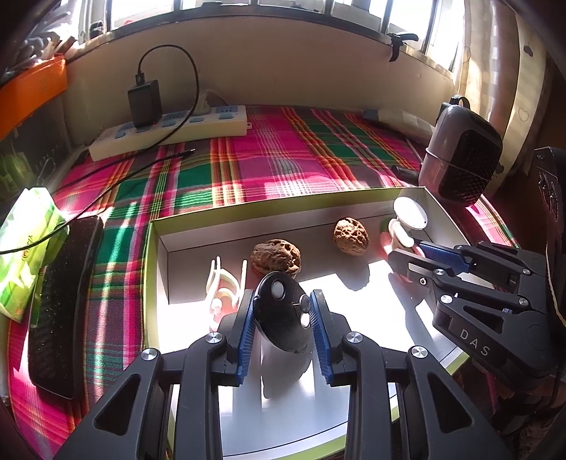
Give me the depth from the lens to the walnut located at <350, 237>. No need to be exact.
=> Estimated at 15 cm.
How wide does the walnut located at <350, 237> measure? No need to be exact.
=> Just about 3 cm.
